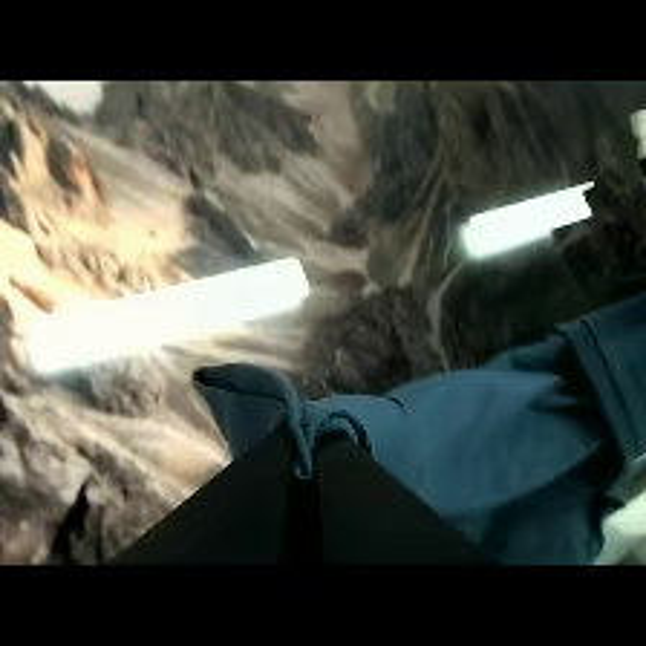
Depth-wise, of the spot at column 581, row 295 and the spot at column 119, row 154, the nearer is the spot at column 119, row 154.
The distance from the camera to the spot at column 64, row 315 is 518 mm.
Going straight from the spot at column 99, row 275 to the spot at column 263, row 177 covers 181 mm.
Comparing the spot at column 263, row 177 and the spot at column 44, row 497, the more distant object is the spot at column 263, row 177.
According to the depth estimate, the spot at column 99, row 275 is 537 mm from the camera.
